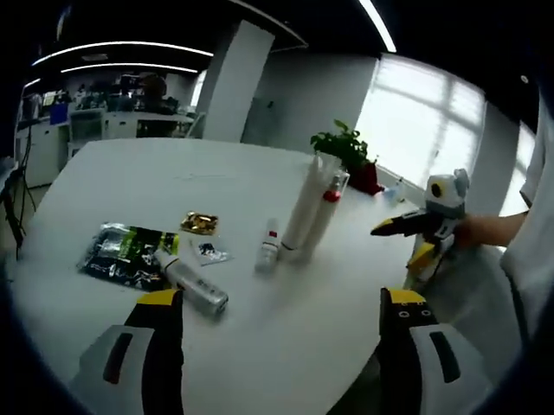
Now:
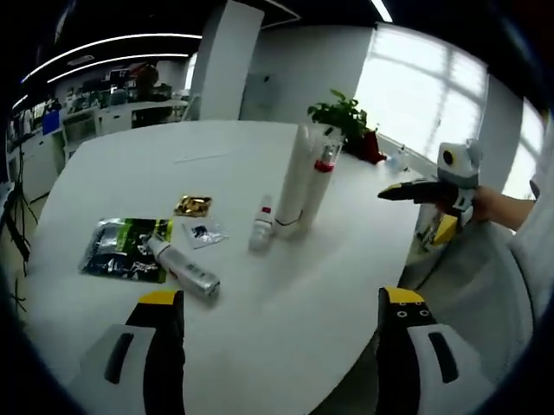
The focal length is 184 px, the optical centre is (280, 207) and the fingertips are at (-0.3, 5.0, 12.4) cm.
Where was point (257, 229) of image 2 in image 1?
[264, 251]
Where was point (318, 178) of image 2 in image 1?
[325, 207]
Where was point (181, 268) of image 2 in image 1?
[191, 283]
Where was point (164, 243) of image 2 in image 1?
[171, 256]
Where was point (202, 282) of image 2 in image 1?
[212, 298]
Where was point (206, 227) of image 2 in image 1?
[213, 245]
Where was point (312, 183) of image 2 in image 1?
[319, 211]
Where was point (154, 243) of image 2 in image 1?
[161, 255]
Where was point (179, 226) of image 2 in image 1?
[186, 241]
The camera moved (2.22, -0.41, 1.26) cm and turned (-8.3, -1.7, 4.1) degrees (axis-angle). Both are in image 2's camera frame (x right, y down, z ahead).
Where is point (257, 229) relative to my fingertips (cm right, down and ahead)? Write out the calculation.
In image 1: (264, 251)
Lens distortion: small
Without the rotation = (264, 251) rotated by (8.3, 1.7, -4.1) degrees = (272, 224)
Disparity in x = 272 - 257 = 15 px
Pixels from centre = 272 - 280 = -8 px
Depth = (focal length * move right - pixels from centre * move ahead) / disparity = (184 * 2.22 - (-8) * 1.26) / 15 = (408.48 - (-10.08)) / 15 = 418.56 / 15 = 27.9 cm
Right of the camera = (x - centre x) * depth / focal length = (257 - 280) * 27.9 / 184 = -3.5 cm
Down from the camera = (y - centre y) * depth / focal length = (229 - 207) * 27.9 / 184 = 3.3 cm
From the fingertips = (right, down, depth) - fingertips = (-3.5, 3.3, 27.9) - (-0.3, 5.0, 12.4) = (-3.2, -1.7, 15.5) cm
Between the fingers? no
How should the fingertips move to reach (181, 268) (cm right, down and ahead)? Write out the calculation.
In image 1: (191, 283)
Lens distortion: too large to triangulate
Depth ~ 18.1 cm
Right of the camera ~ -11.4 cm
Down from the camera ~ 7.1 cm
From the fingertips = (right, down, depth) - fingertips = (-11.4, 7.1, 18.1) - (-0.3, 5.0, 12.4) = (-11.1, 2.1, 5.7) cm
Between the fingers? no
